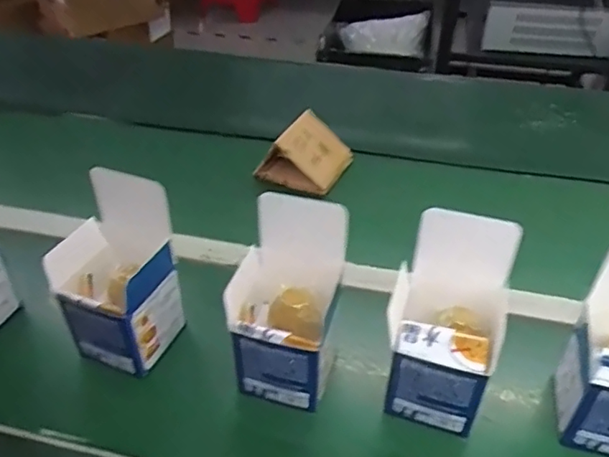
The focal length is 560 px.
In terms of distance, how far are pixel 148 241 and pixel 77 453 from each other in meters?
0.193

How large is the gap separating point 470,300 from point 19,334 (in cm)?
47.5

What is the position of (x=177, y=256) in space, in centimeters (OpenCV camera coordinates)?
(-14.5, 3.2, 63.4)

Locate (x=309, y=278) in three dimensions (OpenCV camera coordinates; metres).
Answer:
(0.005, 0.045, 0.502)

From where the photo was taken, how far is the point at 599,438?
1.568ft

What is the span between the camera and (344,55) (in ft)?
7.454

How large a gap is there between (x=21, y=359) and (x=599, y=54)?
2.097 metres

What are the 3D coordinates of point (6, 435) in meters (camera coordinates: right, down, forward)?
(-0.256, 0.178, 0.476)

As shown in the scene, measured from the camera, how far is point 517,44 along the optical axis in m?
2.038

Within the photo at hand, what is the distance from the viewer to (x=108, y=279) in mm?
558

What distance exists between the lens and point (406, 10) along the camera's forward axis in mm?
2734

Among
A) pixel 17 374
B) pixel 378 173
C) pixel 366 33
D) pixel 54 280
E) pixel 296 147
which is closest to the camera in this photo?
pixel 54 280

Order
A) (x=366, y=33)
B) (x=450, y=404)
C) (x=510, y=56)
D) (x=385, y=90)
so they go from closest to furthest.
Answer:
(x=450, y=404)
(x=385, y=90)
(x=510, y=56)
(x=366, y=33)

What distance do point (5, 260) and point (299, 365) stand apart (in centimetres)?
33.0

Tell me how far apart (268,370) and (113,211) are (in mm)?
204

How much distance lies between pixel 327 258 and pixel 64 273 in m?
0.252

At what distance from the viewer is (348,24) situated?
2.634m

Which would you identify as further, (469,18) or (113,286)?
(469,18)

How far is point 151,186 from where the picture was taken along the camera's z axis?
49.8 cm

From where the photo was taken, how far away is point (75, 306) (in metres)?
0.504

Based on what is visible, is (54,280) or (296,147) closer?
(54,280)

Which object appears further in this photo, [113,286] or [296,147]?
[296,147]

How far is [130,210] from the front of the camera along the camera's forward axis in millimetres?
510
